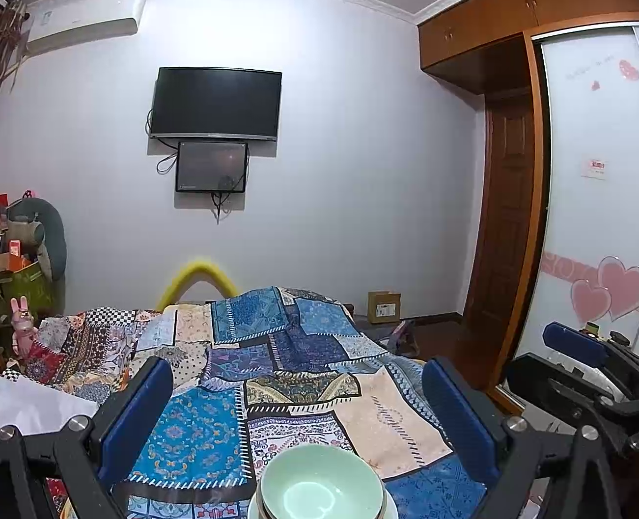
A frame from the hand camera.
Q: Checking: how far is the top bowl at (321, 490) from the point at (222, 247), in cm? Round it. Just the number.
A: 155
Q: From the camera's viewpoint, is the point at (498, 338) closer in than the top bowl at (321, 490)?
A: Nope.
Q: closer to camera: the point at (349, 46) or the point at (548, 178)?
A: point at (548, 178)
Q: From where this photo was taken, how far away is the point at (64, 204), in cm? Round it. Just the number.
A: 128
